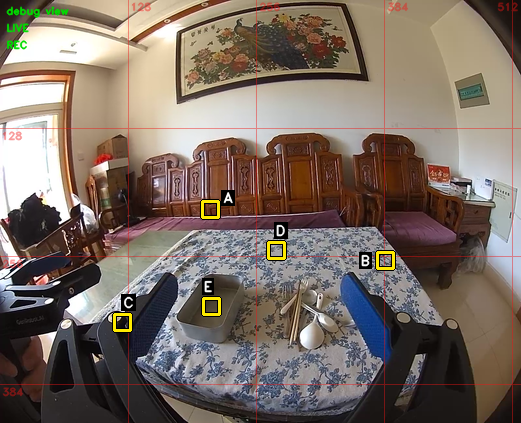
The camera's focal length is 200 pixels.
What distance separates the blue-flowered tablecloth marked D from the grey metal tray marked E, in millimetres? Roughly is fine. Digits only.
373
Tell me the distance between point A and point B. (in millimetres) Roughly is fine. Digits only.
1494
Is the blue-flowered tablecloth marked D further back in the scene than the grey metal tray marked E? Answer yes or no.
Yes.
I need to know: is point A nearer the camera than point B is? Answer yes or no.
No.
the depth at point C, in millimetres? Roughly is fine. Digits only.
62
